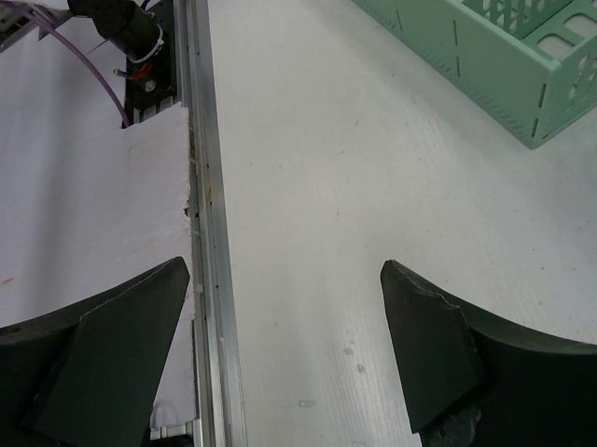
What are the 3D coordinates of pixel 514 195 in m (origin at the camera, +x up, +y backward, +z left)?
(0.025, -0.268, -0.159)

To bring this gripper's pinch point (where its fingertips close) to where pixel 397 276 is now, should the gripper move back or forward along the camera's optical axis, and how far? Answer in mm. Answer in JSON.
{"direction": "back", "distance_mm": 19}

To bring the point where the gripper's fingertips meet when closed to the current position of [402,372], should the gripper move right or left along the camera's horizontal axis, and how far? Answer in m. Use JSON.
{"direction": "right", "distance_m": 0.042}

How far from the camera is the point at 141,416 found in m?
0.109

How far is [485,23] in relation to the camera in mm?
223

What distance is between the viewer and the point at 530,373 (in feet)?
0.184

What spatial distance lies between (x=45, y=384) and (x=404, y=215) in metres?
0.270

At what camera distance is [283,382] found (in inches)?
11.73

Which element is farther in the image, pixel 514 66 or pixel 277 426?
pixel 277 426

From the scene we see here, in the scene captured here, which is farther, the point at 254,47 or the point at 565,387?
the point at 254,47

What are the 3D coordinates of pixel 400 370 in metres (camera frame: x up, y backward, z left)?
(-0.049, -0.126, -0.035)

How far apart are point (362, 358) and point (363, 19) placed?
34.1cm

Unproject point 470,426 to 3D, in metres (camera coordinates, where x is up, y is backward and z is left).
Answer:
(-0.041, -0.076, -0.036)

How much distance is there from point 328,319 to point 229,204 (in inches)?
6.42

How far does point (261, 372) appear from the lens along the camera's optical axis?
30.9 centimetres

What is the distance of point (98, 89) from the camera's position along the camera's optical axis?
586mm

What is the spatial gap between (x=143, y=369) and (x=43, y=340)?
4.6cm

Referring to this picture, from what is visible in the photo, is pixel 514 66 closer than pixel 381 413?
Yes

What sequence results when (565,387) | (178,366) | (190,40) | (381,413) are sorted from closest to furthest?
(565,387)
(381,413)
(178,366)
(190,40)

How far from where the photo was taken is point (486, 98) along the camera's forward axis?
28.2 cm

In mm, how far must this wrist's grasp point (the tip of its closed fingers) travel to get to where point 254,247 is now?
207

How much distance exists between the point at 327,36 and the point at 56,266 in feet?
1.479

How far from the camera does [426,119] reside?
31.7cm

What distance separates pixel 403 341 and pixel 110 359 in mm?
88

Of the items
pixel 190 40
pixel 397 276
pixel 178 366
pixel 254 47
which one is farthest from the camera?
pixel 190 40

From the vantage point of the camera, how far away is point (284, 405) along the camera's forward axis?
29.1cm

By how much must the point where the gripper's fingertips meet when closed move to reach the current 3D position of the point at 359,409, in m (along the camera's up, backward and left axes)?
(-0.116, -0.117, -0.051)
